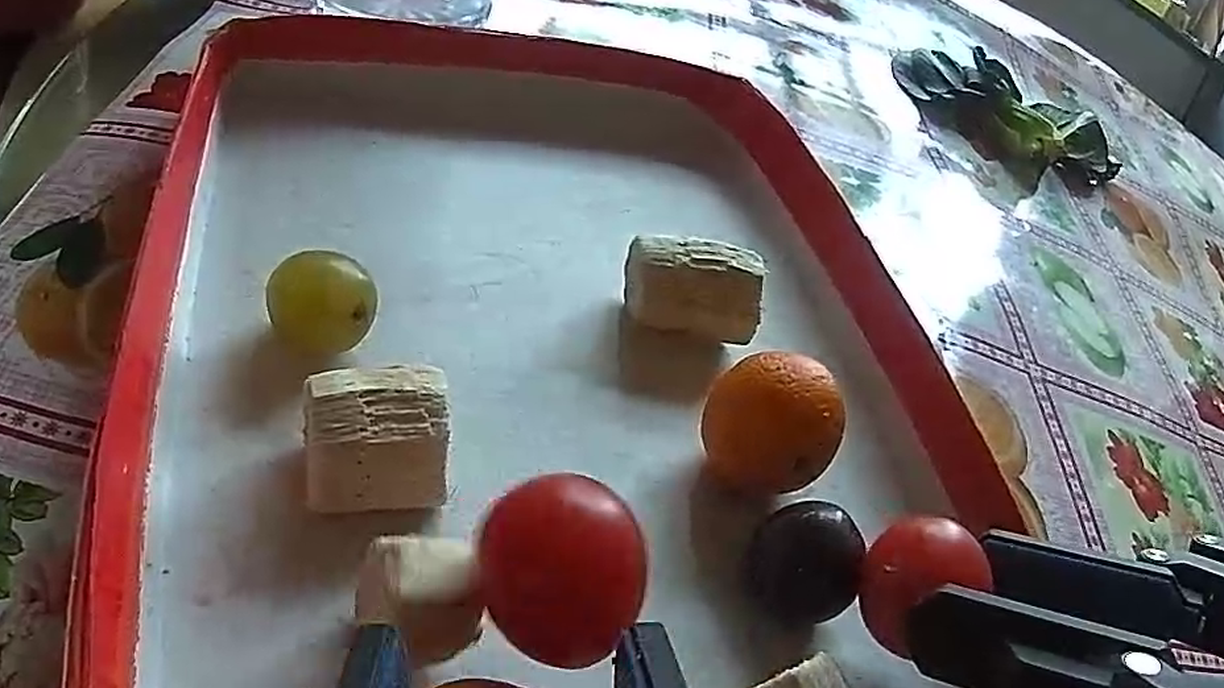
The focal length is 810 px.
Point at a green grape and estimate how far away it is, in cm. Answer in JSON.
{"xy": [325, 301], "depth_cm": 18.3}
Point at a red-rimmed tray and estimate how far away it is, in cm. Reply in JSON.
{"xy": [486, 170], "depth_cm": 25.9}
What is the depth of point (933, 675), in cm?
13.9
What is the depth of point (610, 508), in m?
0.13
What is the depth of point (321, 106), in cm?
26.0
